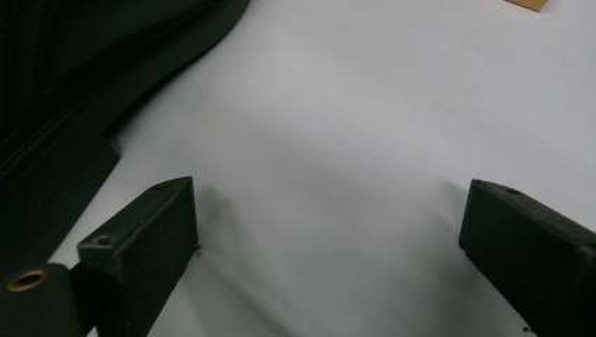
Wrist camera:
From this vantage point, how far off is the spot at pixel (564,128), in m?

0.122m.

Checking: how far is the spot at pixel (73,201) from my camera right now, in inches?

4.6in.

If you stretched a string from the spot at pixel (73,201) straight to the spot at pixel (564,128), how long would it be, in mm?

196mm.

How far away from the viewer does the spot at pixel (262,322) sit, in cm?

9.3cm.

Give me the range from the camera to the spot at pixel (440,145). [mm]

120mm.

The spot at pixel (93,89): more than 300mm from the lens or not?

No.

